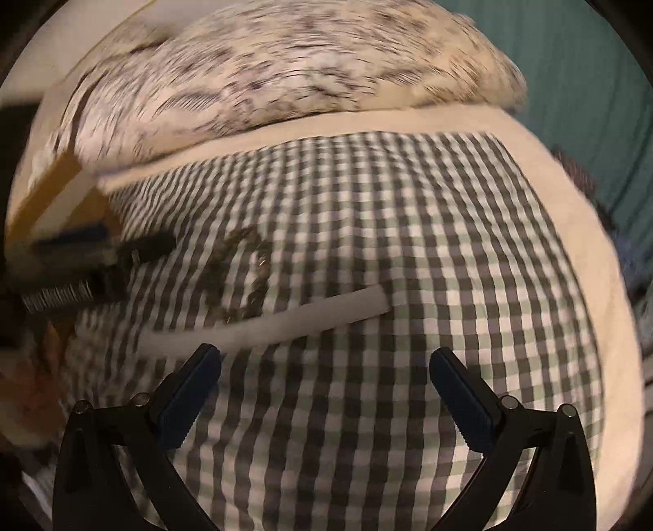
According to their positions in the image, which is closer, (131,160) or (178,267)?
(178,267)

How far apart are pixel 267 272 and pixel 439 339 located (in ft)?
0.433

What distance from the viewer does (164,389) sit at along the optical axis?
0.068 meters

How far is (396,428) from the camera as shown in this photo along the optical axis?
0.390 ft

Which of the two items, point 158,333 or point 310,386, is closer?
point 310,386

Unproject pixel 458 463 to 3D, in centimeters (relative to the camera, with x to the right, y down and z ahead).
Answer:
(7.5, 10.7, 9.8)

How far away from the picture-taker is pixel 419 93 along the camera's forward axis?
0.987 ft

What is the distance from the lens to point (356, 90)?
303 millimetres

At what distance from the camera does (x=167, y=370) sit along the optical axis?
0.154m

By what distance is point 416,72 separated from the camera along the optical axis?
0.281 meters

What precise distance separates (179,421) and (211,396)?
0.285ft

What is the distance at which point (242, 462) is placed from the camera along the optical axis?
0.113 metres

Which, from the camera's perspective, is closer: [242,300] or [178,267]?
[242,300]

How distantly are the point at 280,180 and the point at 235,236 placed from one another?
7.6 centimetres

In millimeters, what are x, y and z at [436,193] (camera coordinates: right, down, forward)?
(98, -72, 202)

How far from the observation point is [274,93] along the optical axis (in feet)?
0.962

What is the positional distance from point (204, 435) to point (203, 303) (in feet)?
0.335

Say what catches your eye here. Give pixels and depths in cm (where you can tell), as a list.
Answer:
- white stick (286,323): 16.5 cm
- box (61,192)
- bracelet (241,278)
